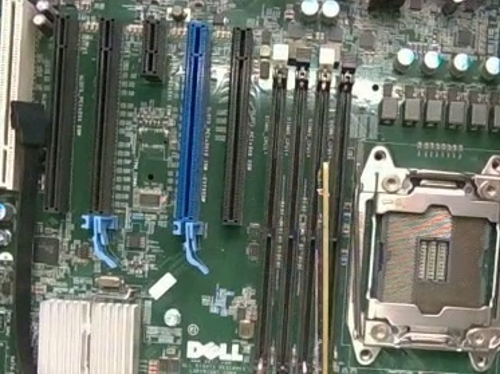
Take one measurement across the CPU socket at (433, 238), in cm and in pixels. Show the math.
Real size ≈ 8.4 cm
Edges: (426, 349), (438, 171)
Size in pixels = √((438 - 426)² + (349 - 171)²) = 178 px
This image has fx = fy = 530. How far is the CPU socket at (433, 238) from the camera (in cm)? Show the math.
Distance from the camera = focal length × real size / size in pixels = 530 × 8.4 / 178 = 25.0 cm
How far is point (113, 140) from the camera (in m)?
0.25
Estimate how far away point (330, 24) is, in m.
0.25
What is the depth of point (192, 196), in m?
0.24
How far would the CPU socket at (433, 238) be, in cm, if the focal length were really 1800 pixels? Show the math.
Distance from the camera = focal length × real size / size in pixels = 1800 × 8.4 / 178 = 84.9 cm
